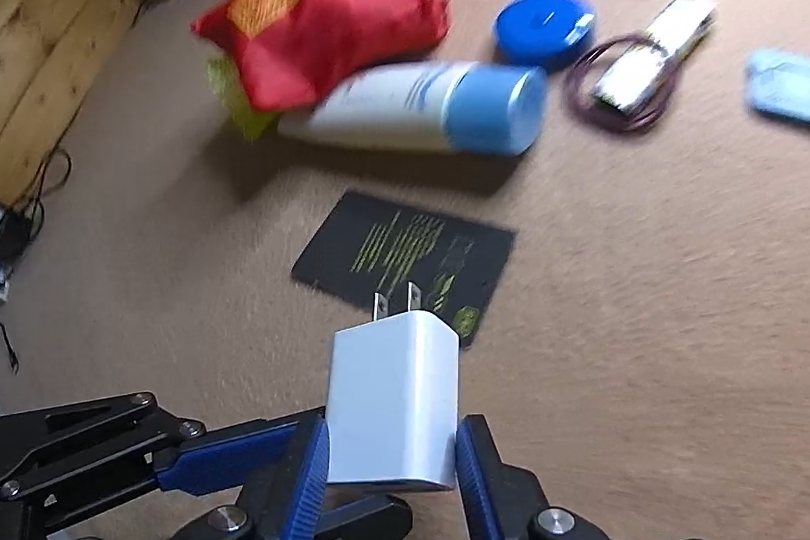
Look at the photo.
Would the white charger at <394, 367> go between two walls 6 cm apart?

Yes.

